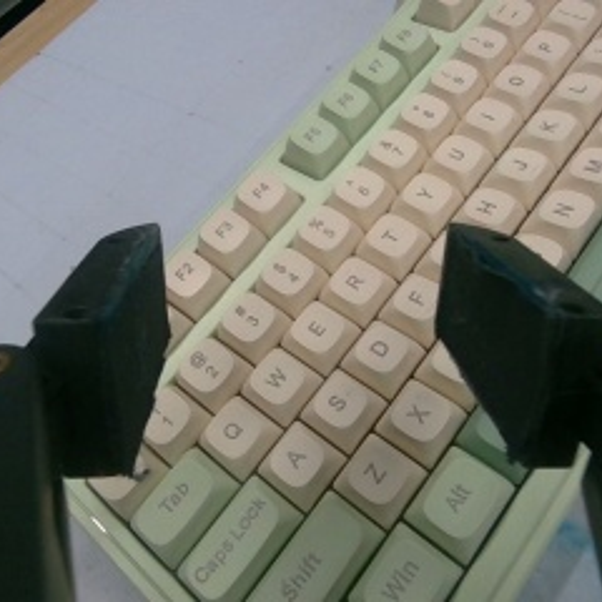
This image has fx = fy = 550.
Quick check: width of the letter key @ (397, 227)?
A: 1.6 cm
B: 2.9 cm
A: 1.6 cm
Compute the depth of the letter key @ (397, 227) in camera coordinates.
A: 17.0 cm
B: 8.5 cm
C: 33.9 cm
A: 17.0 cm
